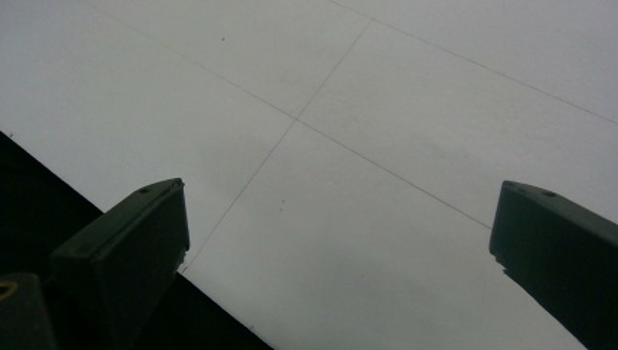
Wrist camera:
The range from the camera to the point at <564, 15> is 20.9 cm.
The point at <228, 126> appears at a camera distance of 19.9 cm.
Measured from the camera, the point at <241, 181> is 18.6 cm away.
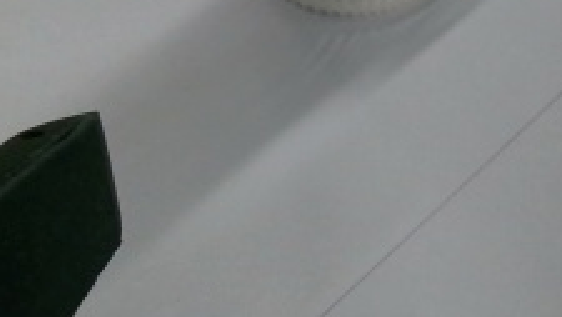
The range from the camera to the point at <3, 111> is 24.8 cm.
The point at <28, 285> appears at a camera distance of 7.1 cm.
Measured from the camera, the point at <445, 250> is 21.8 cm away.
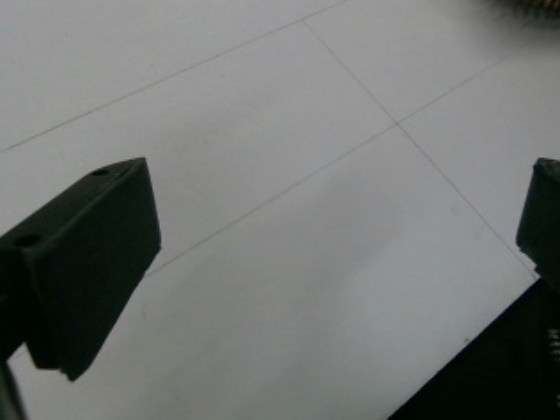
The range from the camera to the point at <449, 54> is 23.4 cm.
The point at <31, 36> appears at a camera distance of 22.7 cm.
Measured from the camera, the point at <431, 273> is 17.8 cm away.
